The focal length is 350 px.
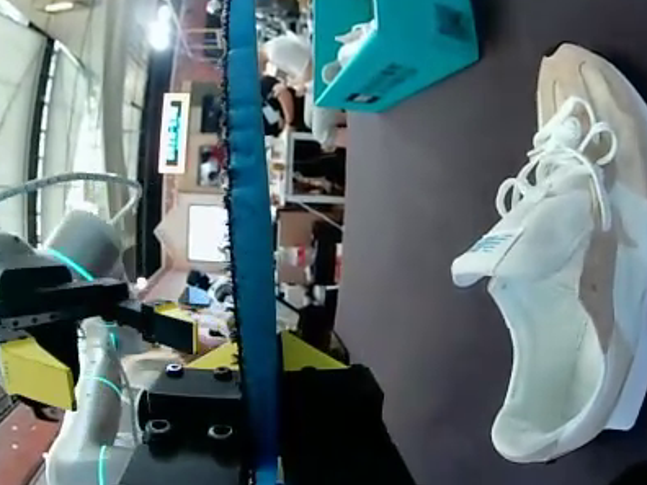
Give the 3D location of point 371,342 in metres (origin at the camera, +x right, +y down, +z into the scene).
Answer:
(0.107, 0.213, 0.713)

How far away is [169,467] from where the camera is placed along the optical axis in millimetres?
51

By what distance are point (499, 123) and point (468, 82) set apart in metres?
0.09

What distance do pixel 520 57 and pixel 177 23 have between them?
666.4 cm

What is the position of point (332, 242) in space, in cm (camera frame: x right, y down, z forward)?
(7.0, 0.1, 267.3)

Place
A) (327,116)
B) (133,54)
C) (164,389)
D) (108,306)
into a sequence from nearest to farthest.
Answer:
(164,389), (108,306), (327,116), (133,54)

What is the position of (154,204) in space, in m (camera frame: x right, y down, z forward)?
(-3.506, -0.746, 6.529)

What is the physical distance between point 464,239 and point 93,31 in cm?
664.8

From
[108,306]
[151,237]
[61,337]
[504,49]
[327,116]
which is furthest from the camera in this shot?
[151,237]

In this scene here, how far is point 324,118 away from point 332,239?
0.92 metres

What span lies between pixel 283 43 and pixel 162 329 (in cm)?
234.5

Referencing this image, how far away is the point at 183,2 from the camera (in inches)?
186.70

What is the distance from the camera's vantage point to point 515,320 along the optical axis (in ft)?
0.67

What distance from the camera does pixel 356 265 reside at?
0.83 m

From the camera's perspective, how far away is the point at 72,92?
14.869 ft

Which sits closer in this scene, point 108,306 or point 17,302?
point 17,302

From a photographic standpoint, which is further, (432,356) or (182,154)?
(182,154)

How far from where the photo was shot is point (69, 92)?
4.50 metres

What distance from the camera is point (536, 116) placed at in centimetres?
27.6

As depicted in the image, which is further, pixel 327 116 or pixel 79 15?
pixel 79 15

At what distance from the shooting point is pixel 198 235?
6557 mm

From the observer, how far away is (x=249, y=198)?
0.07 meters

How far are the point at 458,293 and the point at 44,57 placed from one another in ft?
22.84
